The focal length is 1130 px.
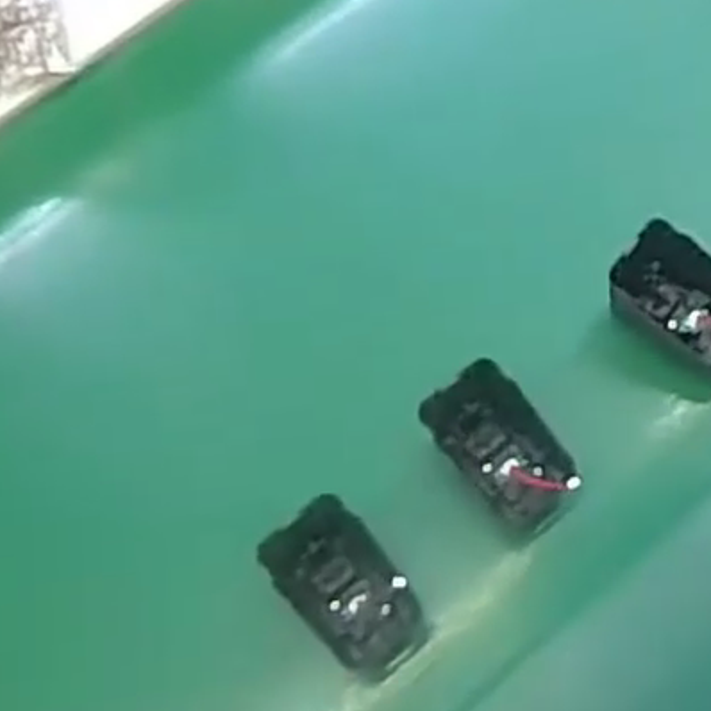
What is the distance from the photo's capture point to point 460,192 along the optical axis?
2.410ft

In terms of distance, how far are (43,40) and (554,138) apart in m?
0.302

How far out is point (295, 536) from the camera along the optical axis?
49.4 centimetres

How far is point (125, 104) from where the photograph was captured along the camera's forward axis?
66.9cm

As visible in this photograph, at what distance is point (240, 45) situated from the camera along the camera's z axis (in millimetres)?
683

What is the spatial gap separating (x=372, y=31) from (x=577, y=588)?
14.65 inches

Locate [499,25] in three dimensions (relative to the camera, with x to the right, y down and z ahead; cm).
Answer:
(9.1, -20.1, 71.0)

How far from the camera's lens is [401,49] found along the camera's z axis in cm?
71.0

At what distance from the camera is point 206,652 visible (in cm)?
99.1

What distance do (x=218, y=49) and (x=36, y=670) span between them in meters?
0.574

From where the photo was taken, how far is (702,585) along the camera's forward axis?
1.601 ft

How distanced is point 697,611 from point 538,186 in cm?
33.4

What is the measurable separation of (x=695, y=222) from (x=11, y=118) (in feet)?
1.344

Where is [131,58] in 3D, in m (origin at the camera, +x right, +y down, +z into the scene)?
(-0.120, -0.162, 0.662)

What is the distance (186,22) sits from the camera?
66.8 centimetres

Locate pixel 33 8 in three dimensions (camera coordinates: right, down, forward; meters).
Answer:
(-0.170, -0.185, 0.657)

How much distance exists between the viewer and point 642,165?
0.723 m
